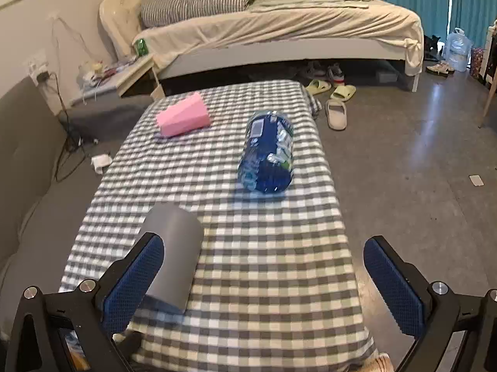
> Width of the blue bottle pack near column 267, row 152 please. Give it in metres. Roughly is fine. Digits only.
0.06
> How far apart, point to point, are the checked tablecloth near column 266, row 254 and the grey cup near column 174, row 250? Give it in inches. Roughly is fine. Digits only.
4
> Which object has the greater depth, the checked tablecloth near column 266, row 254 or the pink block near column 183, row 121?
pink block
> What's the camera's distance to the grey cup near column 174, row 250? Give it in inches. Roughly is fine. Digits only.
8
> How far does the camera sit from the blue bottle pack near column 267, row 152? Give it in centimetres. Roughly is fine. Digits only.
28
